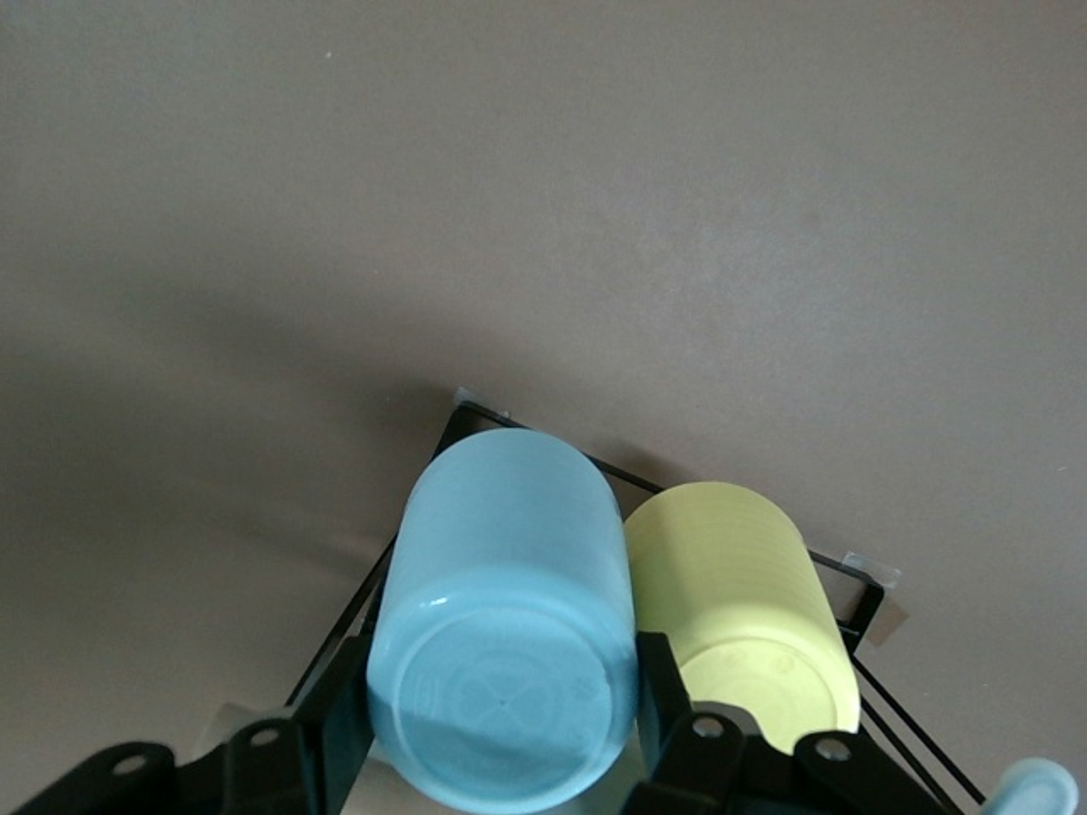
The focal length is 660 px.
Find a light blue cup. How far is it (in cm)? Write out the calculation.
Position in the image: (503, 674)
Endpoints: (377, 621), (632, 621)
Apparent size = 632 − 377 = 255 px
Actual size ≈ 5.4 cm
Depth = focal length × actual size / apparent size = 660 × 5.4 / 255 = 14.0 cm
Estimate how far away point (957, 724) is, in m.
0.353
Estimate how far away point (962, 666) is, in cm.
34.7
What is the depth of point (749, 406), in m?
0.319
